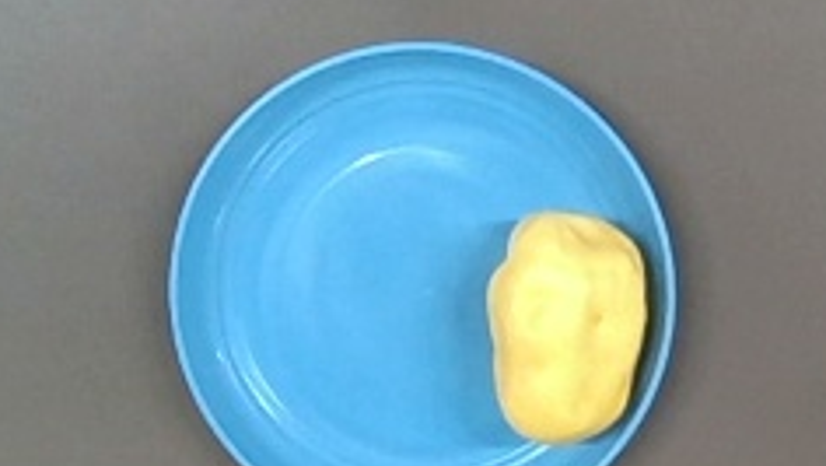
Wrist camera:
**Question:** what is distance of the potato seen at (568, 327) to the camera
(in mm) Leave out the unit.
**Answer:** 508

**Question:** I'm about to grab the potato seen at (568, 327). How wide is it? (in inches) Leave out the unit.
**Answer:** 2.4

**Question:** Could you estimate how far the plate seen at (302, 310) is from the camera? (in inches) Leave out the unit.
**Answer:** 21.8

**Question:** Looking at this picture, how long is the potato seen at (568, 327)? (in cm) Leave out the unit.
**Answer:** 8.7

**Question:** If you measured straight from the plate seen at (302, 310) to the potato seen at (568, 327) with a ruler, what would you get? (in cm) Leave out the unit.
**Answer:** 11.7

